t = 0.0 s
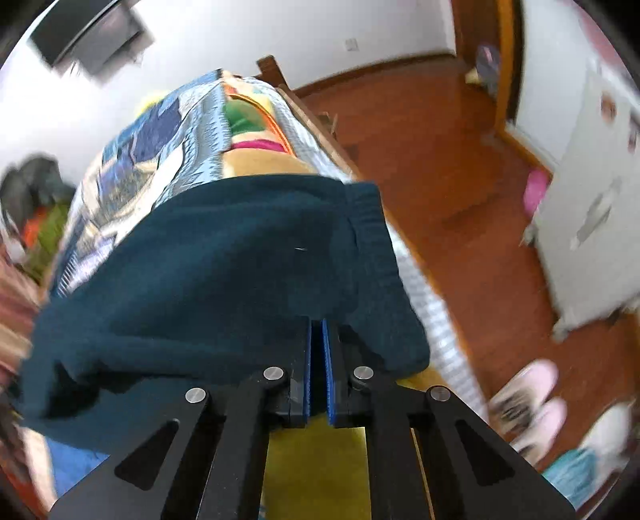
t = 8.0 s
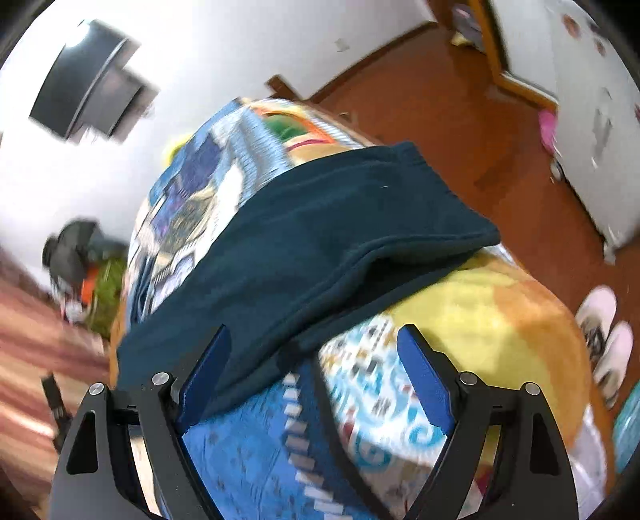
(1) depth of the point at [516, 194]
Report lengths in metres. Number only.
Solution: 0.587
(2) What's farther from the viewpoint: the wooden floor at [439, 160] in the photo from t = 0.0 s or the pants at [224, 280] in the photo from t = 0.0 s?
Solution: wooden floor
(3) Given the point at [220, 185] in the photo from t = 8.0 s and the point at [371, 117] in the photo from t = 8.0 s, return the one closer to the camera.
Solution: point at [220, 185] in the photo from t = 8.0 s
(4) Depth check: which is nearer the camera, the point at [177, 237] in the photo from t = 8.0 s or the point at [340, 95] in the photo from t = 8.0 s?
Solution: point at [177, 237] in the photo from t = 8.0 s
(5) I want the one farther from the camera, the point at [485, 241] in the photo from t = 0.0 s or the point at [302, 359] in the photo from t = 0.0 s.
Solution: point at [485, 241] in the photo from t = 0.0 s
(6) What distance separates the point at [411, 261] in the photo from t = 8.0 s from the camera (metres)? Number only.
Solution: 0.128
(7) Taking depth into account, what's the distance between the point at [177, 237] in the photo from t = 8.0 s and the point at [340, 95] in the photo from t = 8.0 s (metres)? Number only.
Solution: 1.436
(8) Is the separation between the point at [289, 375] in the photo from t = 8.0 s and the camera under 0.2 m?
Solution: yep
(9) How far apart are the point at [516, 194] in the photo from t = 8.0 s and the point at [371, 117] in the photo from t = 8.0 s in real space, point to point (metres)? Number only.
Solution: 0.817
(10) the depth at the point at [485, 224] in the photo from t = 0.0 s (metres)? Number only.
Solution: 0.696
